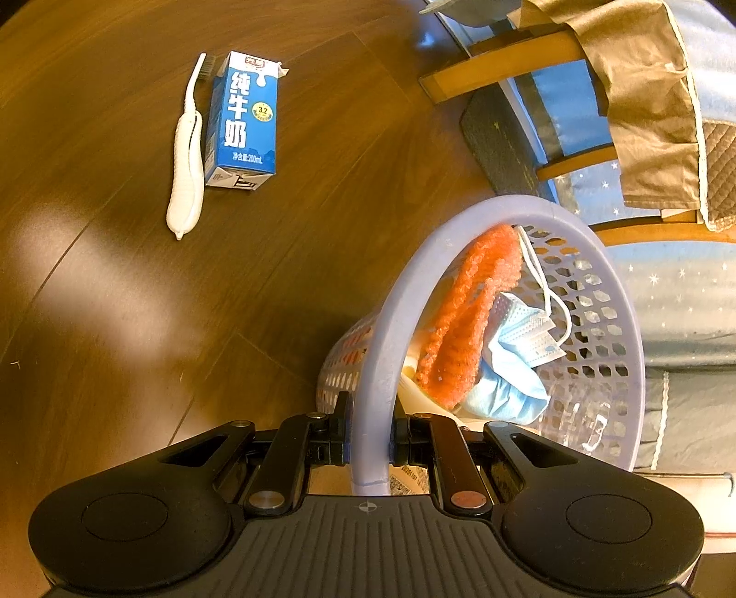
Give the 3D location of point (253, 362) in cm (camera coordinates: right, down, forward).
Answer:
(-9.3, 3.7, 26.0)

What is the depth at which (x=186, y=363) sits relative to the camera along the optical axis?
8.73 inches

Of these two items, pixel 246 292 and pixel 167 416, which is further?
pixel 246 292

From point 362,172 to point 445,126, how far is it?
0.240m

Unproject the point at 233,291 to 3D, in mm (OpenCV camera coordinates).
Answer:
(-105, -19, 249)

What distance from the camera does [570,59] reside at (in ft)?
0.929

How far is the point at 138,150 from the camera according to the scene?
0.612 ft

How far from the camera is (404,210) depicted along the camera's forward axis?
39.4cm

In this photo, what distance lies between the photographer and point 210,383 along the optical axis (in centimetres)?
23.4

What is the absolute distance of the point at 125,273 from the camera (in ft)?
0.617

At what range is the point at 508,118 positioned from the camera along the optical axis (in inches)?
26.81

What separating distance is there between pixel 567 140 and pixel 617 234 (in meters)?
0.374

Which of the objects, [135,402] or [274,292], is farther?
[274,292]

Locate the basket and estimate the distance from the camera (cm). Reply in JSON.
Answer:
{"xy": [391, 331], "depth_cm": 10.0}

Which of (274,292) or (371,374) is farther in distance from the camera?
(274,292)

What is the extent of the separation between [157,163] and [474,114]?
57.9 centimetres

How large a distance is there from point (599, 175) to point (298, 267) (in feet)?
2.759

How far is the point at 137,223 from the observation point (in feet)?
0.632
